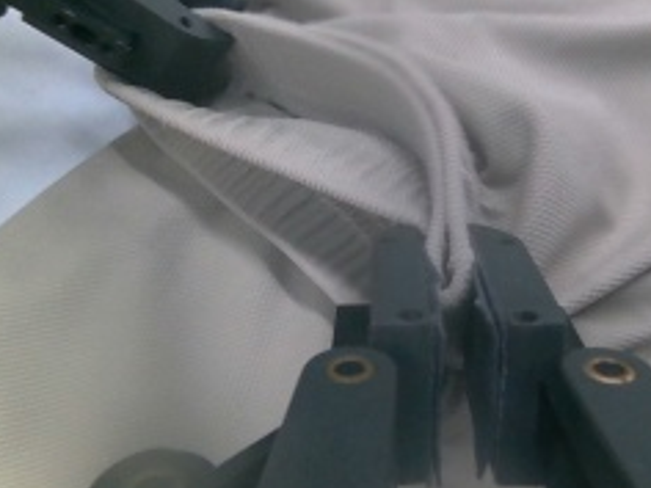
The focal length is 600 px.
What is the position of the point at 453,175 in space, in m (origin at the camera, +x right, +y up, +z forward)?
(0.025, 0.013, 0.113)

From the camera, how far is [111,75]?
0.148 m

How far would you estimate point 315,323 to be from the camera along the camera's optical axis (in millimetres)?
114

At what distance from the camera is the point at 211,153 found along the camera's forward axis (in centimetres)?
14.1

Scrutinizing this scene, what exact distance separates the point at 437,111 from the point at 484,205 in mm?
23

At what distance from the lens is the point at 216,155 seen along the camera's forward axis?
5.48 inches

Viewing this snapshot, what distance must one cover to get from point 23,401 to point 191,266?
3.8cm

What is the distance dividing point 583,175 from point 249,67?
8.8cm

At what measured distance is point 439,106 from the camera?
4.94 inches

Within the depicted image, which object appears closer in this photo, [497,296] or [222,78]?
[497,296]

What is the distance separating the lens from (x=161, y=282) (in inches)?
4.97

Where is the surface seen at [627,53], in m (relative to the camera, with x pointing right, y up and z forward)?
(0.074, 0.047, 0.139)

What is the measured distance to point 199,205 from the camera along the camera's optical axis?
14.0 centimetres

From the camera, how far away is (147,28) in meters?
0.135

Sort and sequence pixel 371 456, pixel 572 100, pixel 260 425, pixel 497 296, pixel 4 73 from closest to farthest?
pixel 371 456 → pixel 497 296 → pixel 260 425 → pixel 572 100 → pixel 4 73

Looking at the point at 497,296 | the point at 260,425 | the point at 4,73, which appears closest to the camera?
the point at 497,296

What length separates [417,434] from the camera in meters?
0.071

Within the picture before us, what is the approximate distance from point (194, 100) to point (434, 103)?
0.213ft

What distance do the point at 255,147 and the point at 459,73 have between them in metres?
0.050

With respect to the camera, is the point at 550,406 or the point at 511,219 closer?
the point at 550,406

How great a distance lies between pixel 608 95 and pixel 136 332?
117 mm

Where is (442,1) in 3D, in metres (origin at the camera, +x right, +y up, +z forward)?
(0.033, 0.068, 0.164)

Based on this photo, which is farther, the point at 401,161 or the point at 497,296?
the point at 401,161
